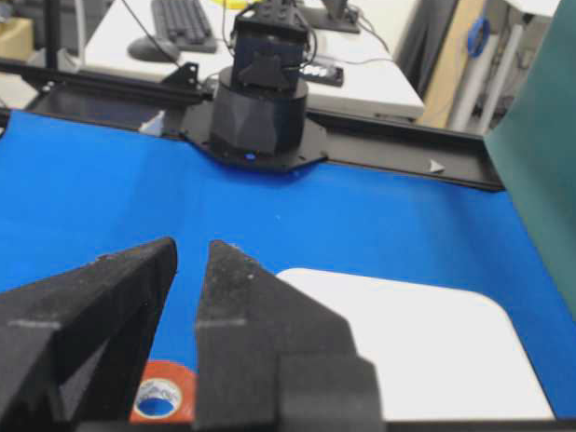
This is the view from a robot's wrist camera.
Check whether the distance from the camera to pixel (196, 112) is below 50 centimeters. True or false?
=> False
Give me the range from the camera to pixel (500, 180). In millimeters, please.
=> About 738 millimeters
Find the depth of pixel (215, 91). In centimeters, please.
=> About 80.3 centimeters
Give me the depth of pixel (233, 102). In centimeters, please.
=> About 71.3 centimeters
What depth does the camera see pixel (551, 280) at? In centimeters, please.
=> About 57.7 centimeters
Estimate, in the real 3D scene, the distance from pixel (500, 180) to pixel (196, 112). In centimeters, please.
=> About 40.2 centimeters
